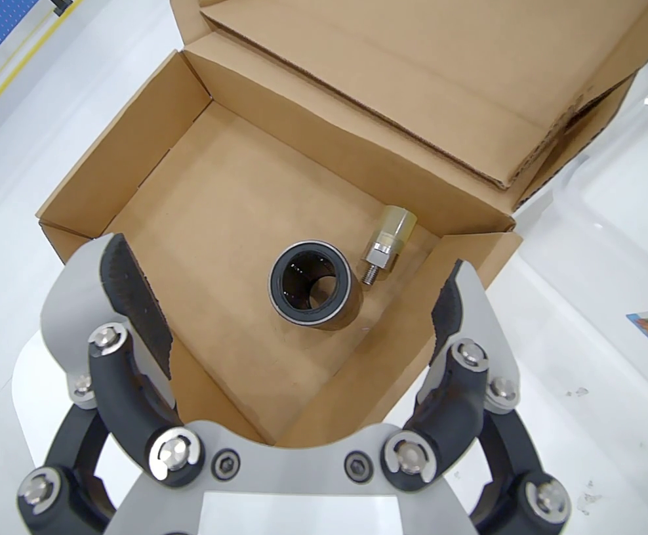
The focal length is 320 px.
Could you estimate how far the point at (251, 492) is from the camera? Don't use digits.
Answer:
Fifty-six millimetres
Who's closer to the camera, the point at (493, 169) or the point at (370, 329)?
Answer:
The point at (493, 169)
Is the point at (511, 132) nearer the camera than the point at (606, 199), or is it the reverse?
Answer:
The point at (511, 132)
